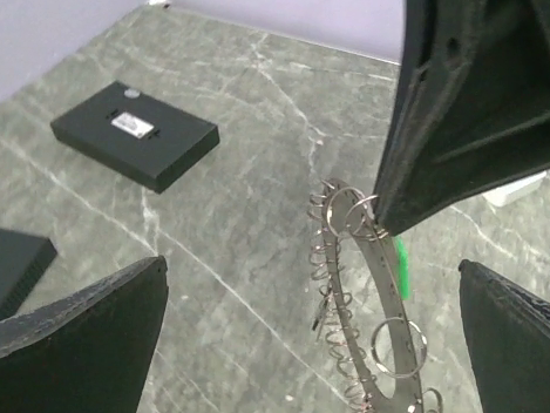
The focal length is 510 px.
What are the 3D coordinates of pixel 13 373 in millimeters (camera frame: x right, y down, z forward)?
(-40, 26, 83)

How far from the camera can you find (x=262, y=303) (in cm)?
45.2

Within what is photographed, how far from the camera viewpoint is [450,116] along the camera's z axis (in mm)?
160

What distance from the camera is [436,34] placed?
0.142 metres

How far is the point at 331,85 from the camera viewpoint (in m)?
0.668

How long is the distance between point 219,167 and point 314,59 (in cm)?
24.4

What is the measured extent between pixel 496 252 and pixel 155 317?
1.355ft

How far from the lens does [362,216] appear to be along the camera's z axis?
0.207 m

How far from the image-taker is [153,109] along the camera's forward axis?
603mm

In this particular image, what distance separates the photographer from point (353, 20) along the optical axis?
29.18 inches

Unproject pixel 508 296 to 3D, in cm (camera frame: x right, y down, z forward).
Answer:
(5.1, 2.0, 10.5)

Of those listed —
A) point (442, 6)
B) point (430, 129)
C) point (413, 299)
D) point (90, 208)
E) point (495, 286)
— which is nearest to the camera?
point (495, 286)

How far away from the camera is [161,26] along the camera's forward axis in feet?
2.556

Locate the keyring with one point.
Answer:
[373,289]

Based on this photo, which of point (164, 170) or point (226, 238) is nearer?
point (226, 238)

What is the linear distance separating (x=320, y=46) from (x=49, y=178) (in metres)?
0.400

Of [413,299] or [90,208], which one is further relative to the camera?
[90,208]

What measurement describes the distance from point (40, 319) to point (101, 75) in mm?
650
